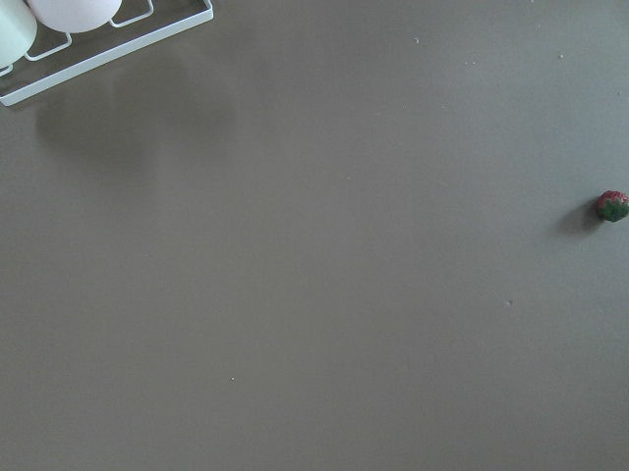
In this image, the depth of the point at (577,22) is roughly fifty-five centimetres.
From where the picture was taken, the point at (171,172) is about forty-five centimetres away.
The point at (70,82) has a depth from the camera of forty-six centimetres.
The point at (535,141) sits fifty-one centimetres from the camera.
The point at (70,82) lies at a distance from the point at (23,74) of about four centimetres.
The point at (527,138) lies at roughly fifty-one centimetres from the camera.
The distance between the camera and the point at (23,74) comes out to forty-five centimetres.
